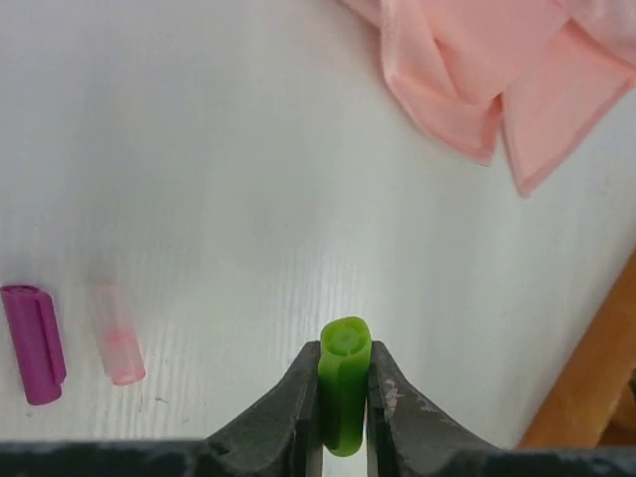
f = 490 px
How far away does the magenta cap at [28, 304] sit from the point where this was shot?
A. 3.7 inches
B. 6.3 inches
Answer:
B
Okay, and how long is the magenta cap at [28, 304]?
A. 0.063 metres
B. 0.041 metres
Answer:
B
